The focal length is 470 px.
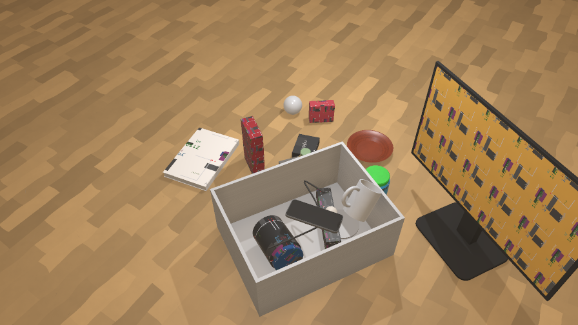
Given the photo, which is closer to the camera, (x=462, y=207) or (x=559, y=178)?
(x=559, y=178)

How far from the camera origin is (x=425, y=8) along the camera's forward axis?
7.149ft

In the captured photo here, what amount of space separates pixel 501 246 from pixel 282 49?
118.7 cm

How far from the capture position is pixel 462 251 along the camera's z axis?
50.07 inches

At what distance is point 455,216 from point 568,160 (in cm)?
48.2

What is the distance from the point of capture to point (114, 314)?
45.72 inches

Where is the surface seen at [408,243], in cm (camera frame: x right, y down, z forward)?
(33.3, 22.5, 130.2)

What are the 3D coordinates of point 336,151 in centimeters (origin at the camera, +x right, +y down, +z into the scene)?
(13.6, -3.2, 134.0)

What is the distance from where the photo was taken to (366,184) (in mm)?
1227

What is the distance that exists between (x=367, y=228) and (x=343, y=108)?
1.742ft

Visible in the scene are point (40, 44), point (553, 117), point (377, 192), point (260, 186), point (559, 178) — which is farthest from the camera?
point (40, 44)

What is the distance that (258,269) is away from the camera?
1.243 metres

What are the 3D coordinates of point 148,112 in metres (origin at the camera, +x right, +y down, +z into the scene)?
(-0.506, -0.180, 1.680)

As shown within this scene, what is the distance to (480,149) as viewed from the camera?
1105 millimetres

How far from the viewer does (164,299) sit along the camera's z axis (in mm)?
1188

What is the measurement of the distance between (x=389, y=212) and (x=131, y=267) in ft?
2.290

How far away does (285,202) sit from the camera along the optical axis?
1.396 metres

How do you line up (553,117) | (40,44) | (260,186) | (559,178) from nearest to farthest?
1. (559,178)
2. (260,186)
3. (553,117)
4. (40,44)

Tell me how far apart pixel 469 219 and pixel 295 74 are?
89.2 cm

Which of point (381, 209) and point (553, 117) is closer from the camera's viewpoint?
point (381, 209)

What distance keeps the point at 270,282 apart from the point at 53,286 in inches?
23.22

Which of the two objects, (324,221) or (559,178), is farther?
(324,221)

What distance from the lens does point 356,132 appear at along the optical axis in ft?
5.173
